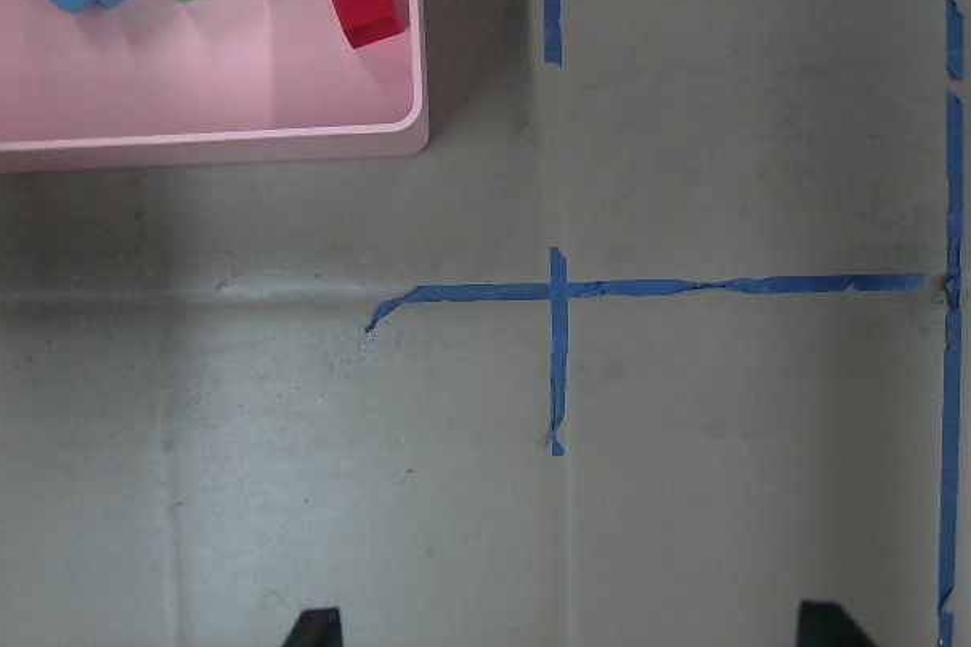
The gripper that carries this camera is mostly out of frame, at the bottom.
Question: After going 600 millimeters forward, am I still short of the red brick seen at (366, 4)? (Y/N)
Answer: N

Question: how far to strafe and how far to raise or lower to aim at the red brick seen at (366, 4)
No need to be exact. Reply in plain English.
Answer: Needs 92 millimeters left and 222 millimeters up to point at the red brick seen at (366, 4).

